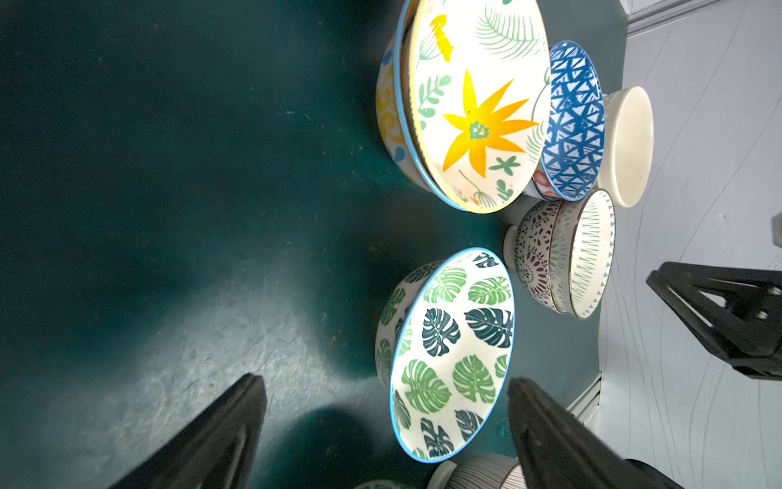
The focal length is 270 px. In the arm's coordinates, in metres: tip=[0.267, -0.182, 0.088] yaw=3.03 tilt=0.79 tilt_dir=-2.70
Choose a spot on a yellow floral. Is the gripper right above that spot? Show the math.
Yellow floral: pixel (484, 124)
Going straight down, the gripper lands at: (299, 325)
Gap right in the image ≈ 0.122 m
Gap up in the image ≈ 0.115 m
Image right, in the arm's axes = (cos(yaw), sin(yaw)) = (cos(3.03), sin(3.03)) = (-0.994, 0.111)
Image up, in the arm's axes = (-sin(yaw), cos(yaw)) = (-0.111, -0.994)
Move = gap right * image right + gap up * image up = 0.122 * (-0.994, 0.111) + 0.115 * (-0.111, -0.994) = (-0.134, -0.101) m
Target = tip + move = (0.267, -0.182) + (-0.134, -0.101) = (0.133, -0.283) m
Distance to move = sqrt((-0.134)^2 + (-0.101)^2) = 0.168 m
Lined up (within 0.02 m)? 0.168 >= 0.02, so no
